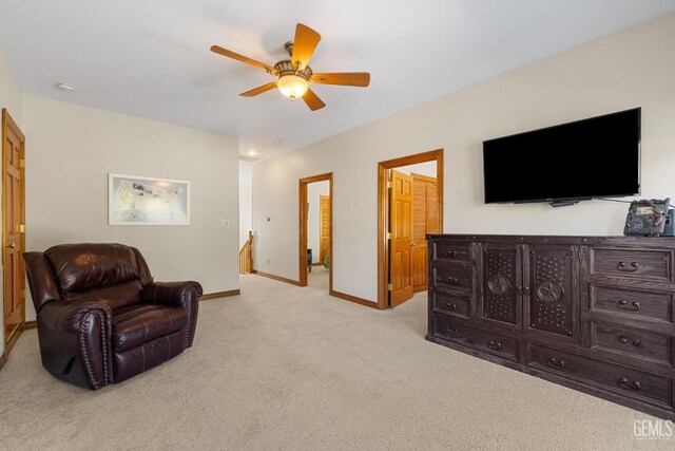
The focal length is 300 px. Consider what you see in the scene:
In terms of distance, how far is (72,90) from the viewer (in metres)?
3.28

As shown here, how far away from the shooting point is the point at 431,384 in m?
2.19

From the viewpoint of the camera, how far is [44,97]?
3.49 meters

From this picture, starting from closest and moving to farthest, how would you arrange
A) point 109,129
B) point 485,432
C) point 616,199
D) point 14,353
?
point 485,432 → point 616,199 → point 14,353 → point 109,129

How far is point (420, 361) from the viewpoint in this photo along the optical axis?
255cm

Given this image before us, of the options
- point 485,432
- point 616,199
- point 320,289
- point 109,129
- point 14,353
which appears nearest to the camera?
point 485,432

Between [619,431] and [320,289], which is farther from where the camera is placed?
[320,289]

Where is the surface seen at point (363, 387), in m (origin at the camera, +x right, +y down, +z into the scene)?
(0.19, 1.17, 2.15)

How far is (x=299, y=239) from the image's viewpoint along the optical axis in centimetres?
558

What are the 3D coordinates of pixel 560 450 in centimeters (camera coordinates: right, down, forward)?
(117, 118, 155)

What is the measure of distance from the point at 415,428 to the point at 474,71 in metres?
3.02

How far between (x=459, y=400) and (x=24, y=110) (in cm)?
525

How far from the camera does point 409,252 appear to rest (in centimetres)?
463

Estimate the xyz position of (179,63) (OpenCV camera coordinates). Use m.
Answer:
(-1.44, -1.48, 2.71)

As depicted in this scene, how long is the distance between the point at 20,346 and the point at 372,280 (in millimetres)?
3817

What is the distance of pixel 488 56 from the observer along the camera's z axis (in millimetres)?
2617

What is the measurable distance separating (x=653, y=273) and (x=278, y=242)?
17.4ft

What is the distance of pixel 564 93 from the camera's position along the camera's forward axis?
2541mm

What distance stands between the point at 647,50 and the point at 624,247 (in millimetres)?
1498

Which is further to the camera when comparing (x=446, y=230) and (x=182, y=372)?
(x=446, y=230)

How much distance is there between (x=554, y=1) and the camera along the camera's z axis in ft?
6.51

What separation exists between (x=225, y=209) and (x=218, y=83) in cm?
226
